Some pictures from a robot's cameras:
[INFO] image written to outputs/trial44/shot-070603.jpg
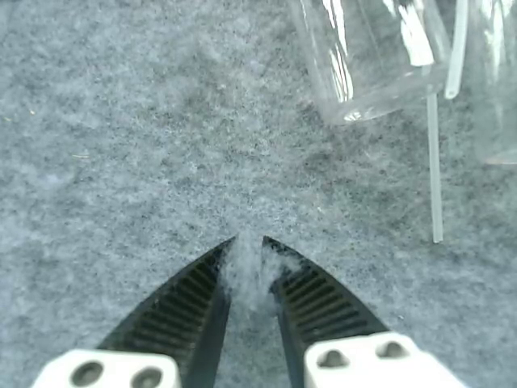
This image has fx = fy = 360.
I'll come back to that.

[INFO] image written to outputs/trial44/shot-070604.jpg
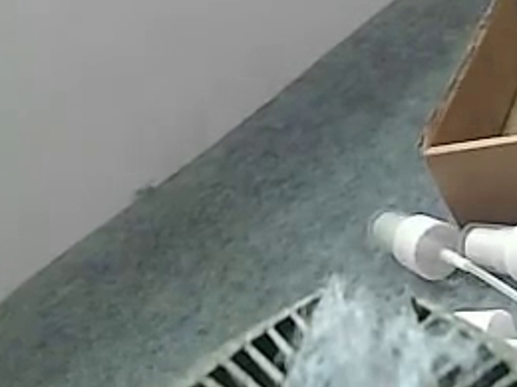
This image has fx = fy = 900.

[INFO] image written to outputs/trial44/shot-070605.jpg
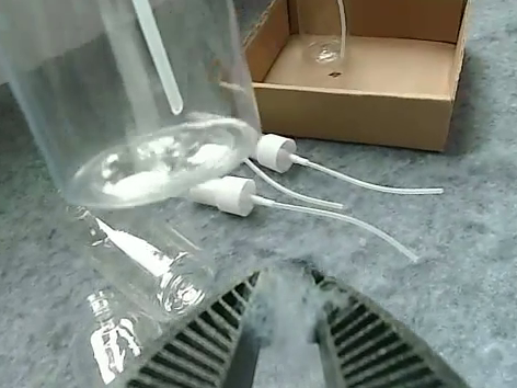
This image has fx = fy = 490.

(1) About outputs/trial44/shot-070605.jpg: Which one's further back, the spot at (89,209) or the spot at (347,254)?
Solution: The spot at (89,209)
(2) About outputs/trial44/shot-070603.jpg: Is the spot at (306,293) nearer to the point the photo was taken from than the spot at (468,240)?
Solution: Yes
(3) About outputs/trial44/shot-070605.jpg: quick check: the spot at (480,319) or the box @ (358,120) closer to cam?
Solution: The spot at (480,319)
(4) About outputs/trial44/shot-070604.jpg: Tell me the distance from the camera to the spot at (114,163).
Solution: 0.529 m
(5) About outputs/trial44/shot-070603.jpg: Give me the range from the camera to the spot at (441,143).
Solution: 0.136 m
